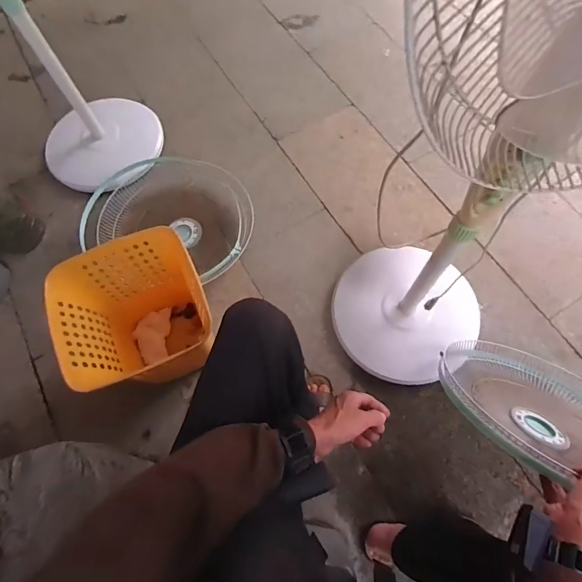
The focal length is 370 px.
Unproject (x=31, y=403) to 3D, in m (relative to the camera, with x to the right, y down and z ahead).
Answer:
(-0.672, 0.291, 0.963)

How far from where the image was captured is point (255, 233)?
1.090 meters

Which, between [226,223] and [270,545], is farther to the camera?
[226,223]

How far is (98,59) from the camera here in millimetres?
1424

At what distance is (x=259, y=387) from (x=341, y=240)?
27.42 inches

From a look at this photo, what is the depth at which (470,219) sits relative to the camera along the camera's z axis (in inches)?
20.89

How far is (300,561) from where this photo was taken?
1.501 ft

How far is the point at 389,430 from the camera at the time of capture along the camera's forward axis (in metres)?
0.885

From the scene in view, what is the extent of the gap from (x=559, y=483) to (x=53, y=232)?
1391mm

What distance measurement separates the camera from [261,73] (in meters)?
1.434

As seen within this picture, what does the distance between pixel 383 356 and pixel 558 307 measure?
0.522 metres

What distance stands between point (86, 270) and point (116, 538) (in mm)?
557

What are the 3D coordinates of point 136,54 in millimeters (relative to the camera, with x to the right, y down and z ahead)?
(-601, -923, 1477)

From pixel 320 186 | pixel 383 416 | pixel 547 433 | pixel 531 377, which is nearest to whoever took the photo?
pixel 383 416

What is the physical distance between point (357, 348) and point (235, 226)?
49.2cm

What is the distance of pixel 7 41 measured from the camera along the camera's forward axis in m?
1.704

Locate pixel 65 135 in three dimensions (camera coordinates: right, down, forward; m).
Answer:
(-0.729, -0.503, 1.223)

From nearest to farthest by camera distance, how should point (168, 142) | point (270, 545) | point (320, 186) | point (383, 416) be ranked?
point (270, 545), point (383, 416), point (320, 186), point (168, 142)

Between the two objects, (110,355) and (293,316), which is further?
(293,316)

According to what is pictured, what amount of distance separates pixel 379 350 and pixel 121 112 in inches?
43.06

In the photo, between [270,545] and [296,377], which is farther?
[296,377]

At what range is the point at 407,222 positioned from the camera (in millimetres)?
1104

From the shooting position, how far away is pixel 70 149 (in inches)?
47.99
